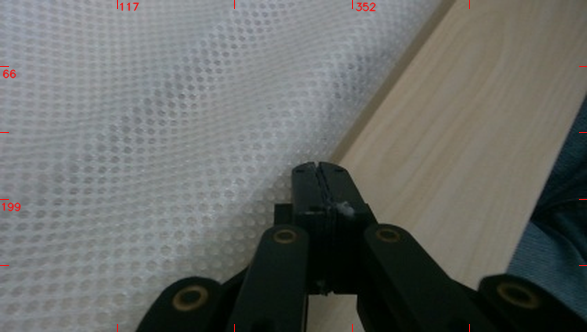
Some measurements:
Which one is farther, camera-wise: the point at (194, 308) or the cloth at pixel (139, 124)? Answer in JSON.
{"answer": "cloth at pixel (139, 124)"}
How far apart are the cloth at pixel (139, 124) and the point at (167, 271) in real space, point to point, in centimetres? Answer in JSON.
{"answer_cm": 7.1}
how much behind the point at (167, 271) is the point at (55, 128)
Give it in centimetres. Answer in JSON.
{"answer_cm": 2.8}
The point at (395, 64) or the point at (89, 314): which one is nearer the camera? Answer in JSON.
{"answer": "point at (89, 314)"}
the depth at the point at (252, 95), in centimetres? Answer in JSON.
{"answer_cm": 14.5}
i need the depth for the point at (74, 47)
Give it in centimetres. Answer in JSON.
{"answer_cm": 14.5}
